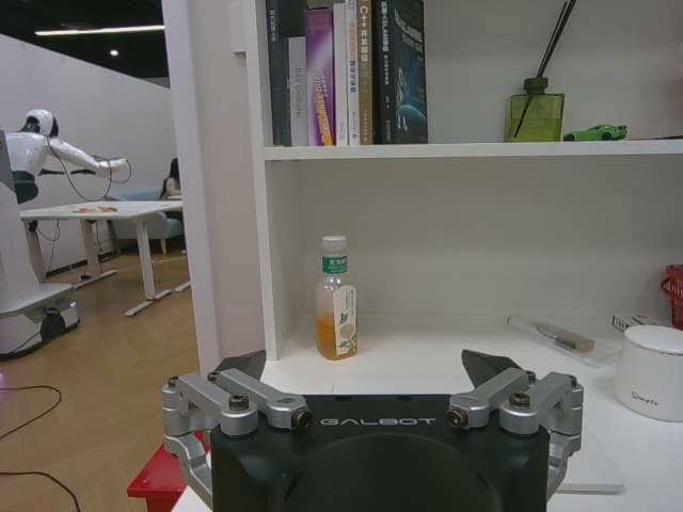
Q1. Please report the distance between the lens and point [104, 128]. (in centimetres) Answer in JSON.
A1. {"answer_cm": 467}

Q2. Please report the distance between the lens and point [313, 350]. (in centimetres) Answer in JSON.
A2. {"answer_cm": 74}

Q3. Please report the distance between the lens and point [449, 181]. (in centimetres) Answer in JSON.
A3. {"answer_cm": 83}

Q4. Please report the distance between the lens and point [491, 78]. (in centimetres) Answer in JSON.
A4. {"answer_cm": 78}

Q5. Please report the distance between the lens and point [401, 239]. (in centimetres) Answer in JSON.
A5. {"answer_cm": 87}

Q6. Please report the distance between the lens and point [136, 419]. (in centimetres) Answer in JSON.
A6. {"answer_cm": 183}

